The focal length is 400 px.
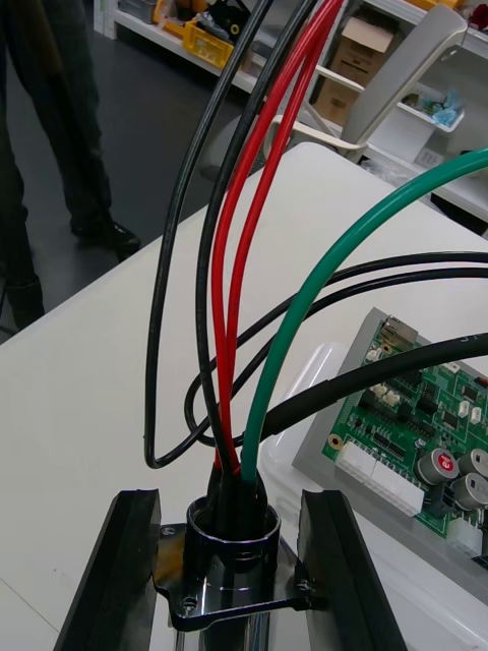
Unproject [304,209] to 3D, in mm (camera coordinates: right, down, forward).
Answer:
(108, -195, 675)

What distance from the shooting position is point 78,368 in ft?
1.29

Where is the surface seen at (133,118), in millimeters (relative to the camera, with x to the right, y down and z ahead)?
(-600, -1156, 2226)

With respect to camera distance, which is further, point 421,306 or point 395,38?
point 395,38

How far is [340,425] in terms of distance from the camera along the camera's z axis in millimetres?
253

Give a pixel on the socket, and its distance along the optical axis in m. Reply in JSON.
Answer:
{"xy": [237, 554], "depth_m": 0.086}

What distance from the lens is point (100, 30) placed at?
9.201ft

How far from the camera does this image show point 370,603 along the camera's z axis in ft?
0.22

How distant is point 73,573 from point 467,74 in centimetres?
273.3

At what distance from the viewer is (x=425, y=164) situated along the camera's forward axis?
2376mm

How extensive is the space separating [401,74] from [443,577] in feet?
3.68

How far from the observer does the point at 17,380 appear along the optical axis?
1.218 feet

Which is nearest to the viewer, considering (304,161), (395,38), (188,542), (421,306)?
(188,542)

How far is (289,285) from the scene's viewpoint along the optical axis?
54.1 cm

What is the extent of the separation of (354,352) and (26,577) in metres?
0.29

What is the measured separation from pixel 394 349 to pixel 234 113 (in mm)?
2481

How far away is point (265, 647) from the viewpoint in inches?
3.56

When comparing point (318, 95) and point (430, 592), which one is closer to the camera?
point (430, 592)
